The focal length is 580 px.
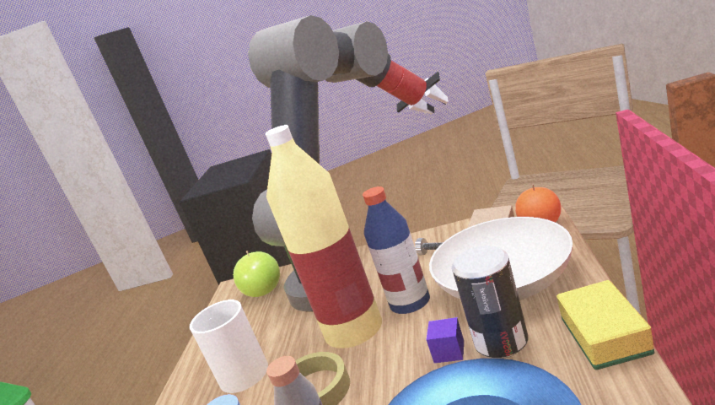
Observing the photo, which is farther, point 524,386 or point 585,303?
point 585,303

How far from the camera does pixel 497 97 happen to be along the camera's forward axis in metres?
1.910

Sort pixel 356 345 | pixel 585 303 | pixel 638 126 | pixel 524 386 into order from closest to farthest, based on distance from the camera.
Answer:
pixel 524 386
pixel 585 303
pixel 356 345
pixel 638 126

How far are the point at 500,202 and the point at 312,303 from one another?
4.027 ft

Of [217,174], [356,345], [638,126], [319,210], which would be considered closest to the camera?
[319,210]

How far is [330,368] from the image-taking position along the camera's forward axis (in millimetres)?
761

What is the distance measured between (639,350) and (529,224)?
0.938ft

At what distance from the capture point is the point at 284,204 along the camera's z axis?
0.719 metres

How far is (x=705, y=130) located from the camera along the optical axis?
5.411 feet

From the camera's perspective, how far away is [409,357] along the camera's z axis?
29.02 inches

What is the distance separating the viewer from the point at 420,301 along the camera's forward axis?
0.824 m

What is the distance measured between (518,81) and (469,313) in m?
1.360

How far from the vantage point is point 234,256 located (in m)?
2.460

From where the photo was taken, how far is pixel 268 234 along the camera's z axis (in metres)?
0.901

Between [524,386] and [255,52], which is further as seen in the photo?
[255,52]

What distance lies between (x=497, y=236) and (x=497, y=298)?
0.256 metres

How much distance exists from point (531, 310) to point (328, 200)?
11.77 inches

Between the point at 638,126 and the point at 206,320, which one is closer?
the point at 206,320

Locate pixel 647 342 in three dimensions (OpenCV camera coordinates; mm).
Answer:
(306, 148, 607)

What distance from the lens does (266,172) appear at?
2562 millimetres

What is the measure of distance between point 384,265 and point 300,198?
16.7cm

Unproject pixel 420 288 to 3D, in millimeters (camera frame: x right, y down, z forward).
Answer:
(90, 122, 821)

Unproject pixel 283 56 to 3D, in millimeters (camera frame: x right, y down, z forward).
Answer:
(-109, -215, 852)
